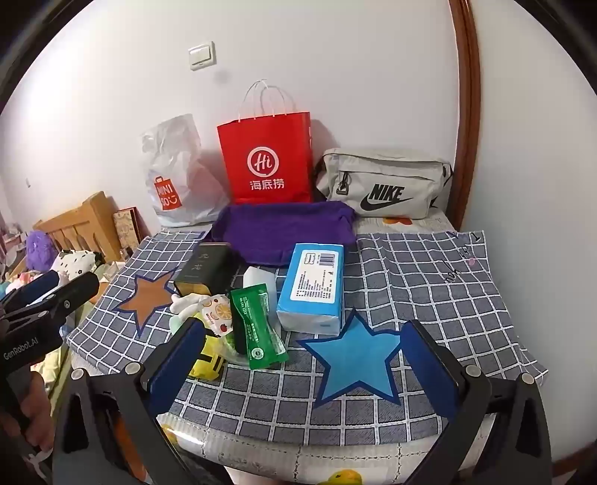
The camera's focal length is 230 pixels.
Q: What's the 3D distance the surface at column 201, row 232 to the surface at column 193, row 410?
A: 48.0 centimeters
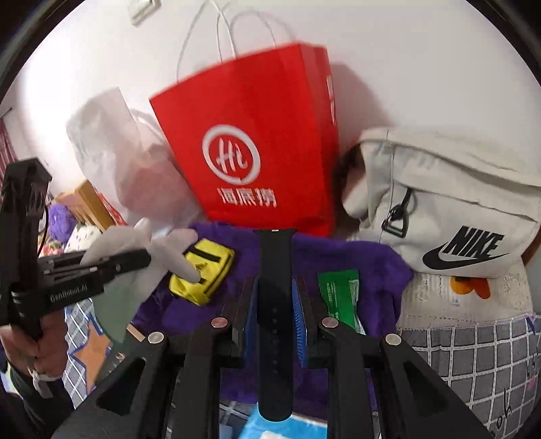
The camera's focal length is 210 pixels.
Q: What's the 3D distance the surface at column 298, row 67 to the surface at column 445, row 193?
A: 19.8 centimeters
